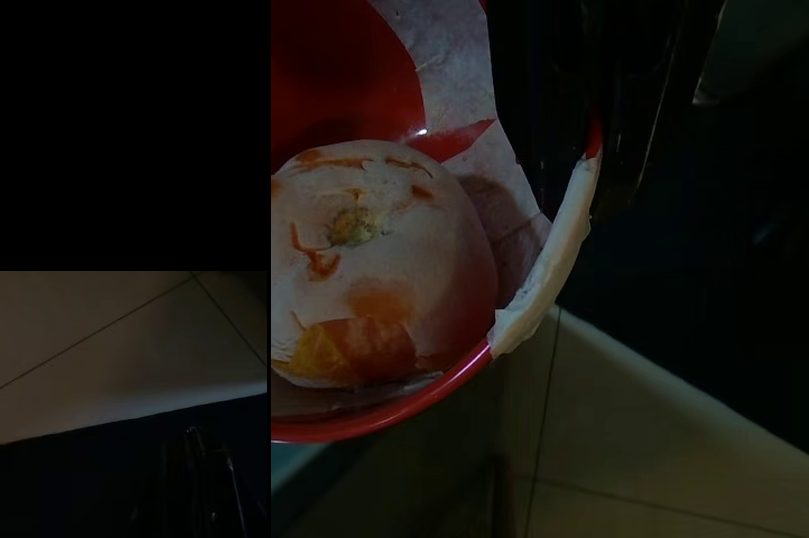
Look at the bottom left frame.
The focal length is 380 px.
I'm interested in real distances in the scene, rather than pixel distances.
A straight line from point (97, 305) to point (165, 340) would be 17 cm long.
A straight line from point (55, 281) to point (31, 393) would be 26 cm long.
A straight line from point (150, 411) to point (209, 414) would be 12 cm long.
Point (150, 411) has a depth from the camera of 76 cm.
The depth of point (31, 393) is 79 cm.
The camera's distance to point (209, 414) comes out to 74 cm.
